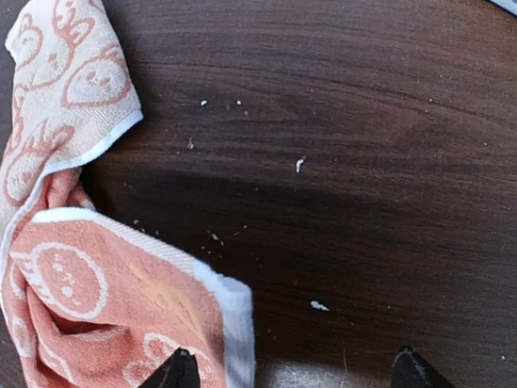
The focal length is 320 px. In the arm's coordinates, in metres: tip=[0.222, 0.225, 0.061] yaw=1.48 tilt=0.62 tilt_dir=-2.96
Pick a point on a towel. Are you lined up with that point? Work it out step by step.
Towel: at (100, 300)
Where the gripper would land, going straight down: (313, 329)
Gap right in the image ≈ -0.106 m
Gap up in the image ≈ 0.010 m
Image right, in the arm's axes = (cos(yaw), sin(yaw)) = (cos(1.48), sin(1.48)) = (0.091, 0.996)
Image up, in the arm's axes = (-sin(yaw), cos(yaw)) = (-0.996, 0.091)
Move = gap right × image right + gap up × image up = -0.106 × (0.091, 0.996) + 0.010 × (-0.996, 0.091) = (-0.020, -0.105) m
Goal = tip + move = (0.222, 0.225) + (-0.020, -0.105) = (0.202, 0.120) m
Distance to move = √((-0.020)² + (-0.105)²) = 0.107 m
Lined up (within 0.02 m)? 0.107 ≥ 0.02, so no
